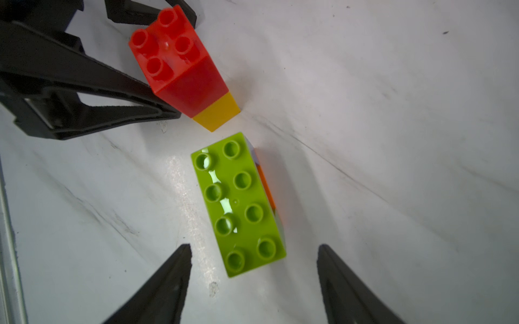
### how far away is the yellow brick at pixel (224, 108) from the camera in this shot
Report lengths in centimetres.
13.9 cm

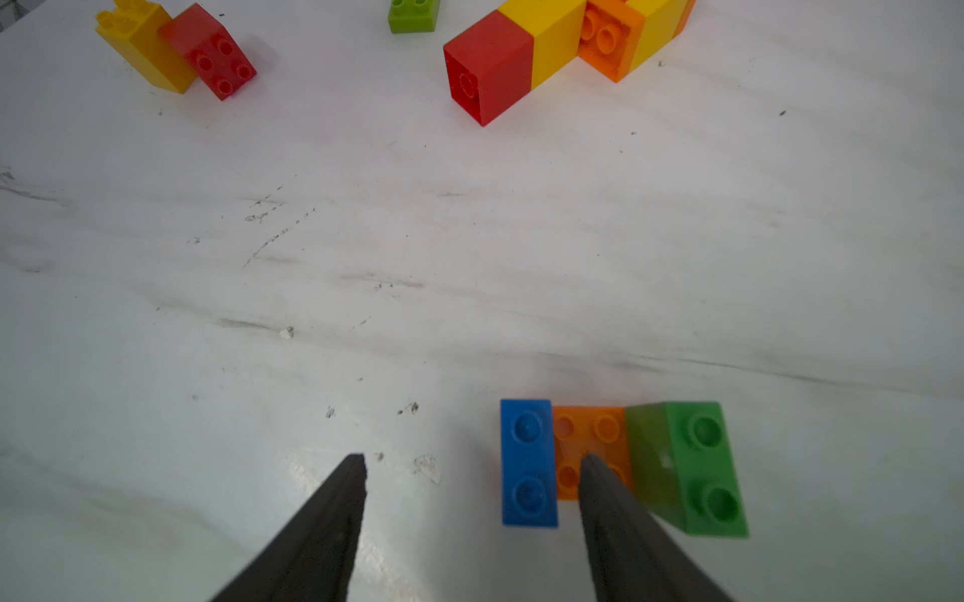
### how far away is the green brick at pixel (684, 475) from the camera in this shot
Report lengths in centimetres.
8.9 cm

